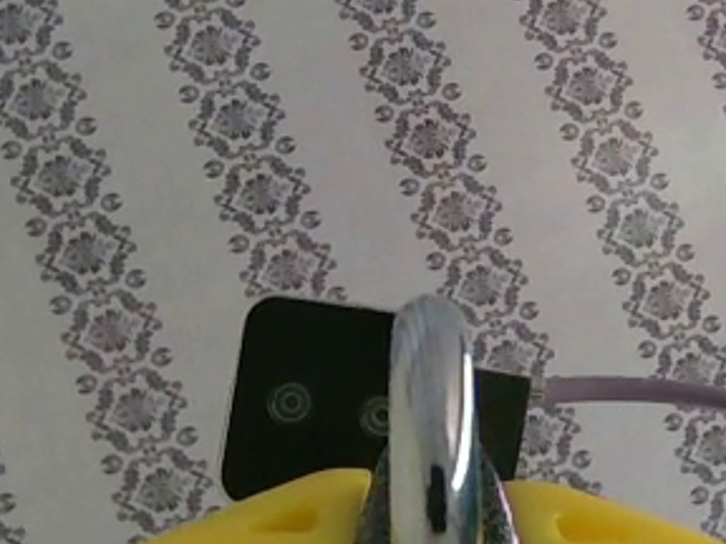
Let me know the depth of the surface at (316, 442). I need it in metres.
0.200 m
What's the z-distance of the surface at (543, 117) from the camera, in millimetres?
766 mm
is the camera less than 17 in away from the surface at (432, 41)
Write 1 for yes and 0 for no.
0
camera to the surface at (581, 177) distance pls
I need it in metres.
0.768 m
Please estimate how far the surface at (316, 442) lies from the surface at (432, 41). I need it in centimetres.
60.3 cm
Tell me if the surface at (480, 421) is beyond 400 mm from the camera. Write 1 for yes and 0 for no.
0
